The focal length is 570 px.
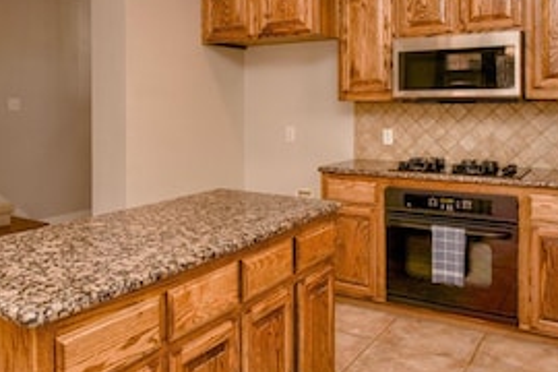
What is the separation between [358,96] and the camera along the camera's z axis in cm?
401

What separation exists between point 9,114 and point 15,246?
4.91 metres

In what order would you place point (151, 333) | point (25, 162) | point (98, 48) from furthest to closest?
point (25, 162)
point (98, 48)
point (151, 333)

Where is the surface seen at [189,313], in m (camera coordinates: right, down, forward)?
(-0.26, 0.35, 1.65)

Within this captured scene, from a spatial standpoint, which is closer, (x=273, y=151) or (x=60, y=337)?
(x=60, y=337)

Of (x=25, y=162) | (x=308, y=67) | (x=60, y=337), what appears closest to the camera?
(x=60, y=337)

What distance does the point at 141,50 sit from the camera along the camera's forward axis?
3.74m

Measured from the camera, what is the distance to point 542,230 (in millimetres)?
3327

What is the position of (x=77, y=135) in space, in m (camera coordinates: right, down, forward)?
(-2.44, -0.62, 6.59)

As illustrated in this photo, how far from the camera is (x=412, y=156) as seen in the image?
4.22 meters

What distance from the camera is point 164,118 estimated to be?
13.1 feet

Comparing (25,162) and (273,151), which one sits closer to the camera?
(273,151)

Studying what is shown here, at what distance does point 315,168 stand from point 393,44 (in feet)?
4.06

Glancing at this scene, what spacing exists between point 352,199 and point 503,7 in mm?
1494

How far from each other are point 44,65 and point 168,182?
3090mm

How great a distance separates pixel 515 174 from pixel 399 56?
3.30ft

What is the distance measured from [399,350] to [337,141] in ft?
5.66

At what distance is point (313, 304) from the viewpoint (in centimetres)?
233

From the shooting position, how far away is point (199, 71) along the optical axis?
430cm

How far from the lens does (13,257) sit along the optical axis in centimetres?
154

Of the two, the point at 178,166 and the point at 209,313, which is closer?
the point at 209,313

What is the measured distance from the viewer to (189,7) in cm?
413

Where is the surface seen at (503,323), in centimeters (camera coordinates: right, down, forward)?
(125, 75, 351)
